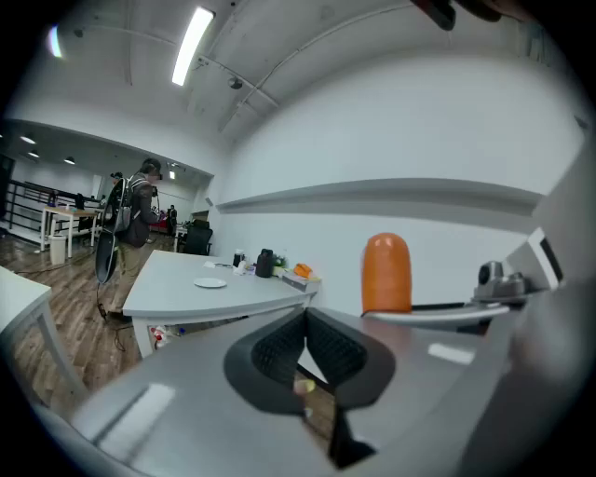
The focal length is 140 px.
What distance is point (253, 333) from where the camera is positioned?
0.217ft

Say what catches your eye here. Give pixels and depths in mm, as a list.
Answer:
- plate [211,284]: 642 mm
- sausage [386,273]: 99 mm

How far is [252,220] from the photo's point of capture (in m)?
1.69

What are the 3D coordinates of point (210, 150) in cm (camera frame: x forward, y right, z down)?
(241.1, -188.0, -187.0)

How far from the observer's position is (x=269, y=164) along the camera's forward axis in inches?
55.70

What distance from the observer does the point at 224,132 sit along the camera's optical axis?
2459mm

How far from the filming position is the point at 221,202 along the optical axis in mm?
2331

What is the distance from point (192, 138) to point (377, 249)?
3586mm

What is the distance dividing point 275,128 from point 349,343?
84.32 inches

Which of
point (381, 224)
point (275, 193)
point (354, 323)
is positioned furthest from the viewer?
point (275, 193)

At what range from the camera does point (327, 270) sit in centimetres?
91.1

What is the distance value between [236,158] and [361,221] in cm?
259.9

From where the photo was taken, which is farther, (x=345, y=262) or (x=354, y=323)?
(x=345, y=262)

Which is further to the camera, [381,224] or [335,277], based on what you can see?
[335,277]

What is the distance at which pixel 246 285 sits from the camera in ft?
2.56

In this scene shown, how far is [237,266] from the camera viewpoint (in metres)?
1.13

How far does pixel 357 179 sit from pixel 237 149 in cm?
278.7

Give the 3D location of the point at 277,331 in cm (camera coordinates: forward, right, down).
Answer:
(7.3, -1.3, 5.5)
